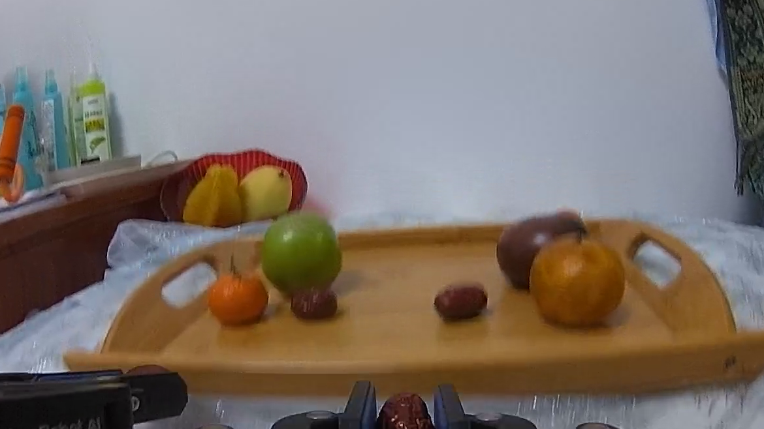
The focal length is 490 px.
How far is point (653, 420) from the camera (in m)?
0.189
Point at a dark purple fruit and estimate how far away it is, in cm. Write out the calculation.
Pixel: (518, 247)
Opposite edges: (502, 272), (568, 211)
Size in the image = √((568 - 502)² + (272 - 211)²) = 90 px
Real size ≈ 6.1 cm
Depth = focal length · real size / size in the image = 490 · 6.1 / 90 = 33.2 cm
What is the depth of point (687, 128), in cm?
68.0
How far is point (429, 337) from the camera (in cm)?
26.9
